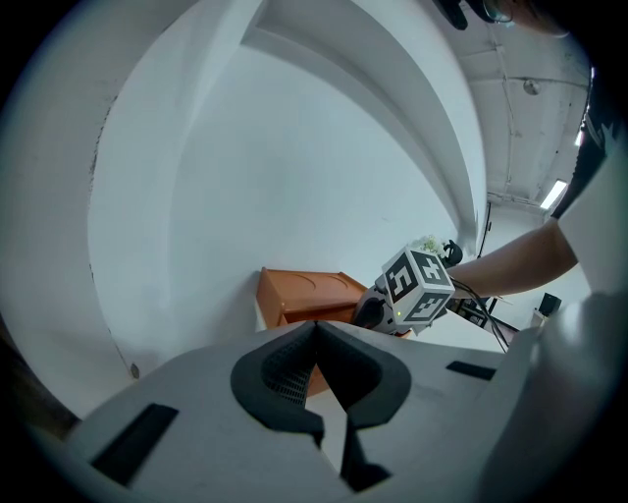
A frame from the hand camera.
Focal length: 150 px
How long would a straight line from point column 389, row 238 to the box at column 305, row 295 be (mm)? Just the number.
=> 459
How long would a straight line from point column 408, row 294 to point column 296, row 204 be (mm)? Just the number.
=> 298
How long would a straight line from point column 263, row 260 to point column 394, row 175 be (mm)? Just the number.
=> 567
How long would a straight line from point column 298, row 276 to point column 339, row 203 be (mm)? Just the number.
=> 232
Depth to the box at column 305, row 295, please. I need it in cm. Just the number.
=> 31
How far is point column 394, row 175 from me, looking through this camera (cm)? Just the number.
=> 51
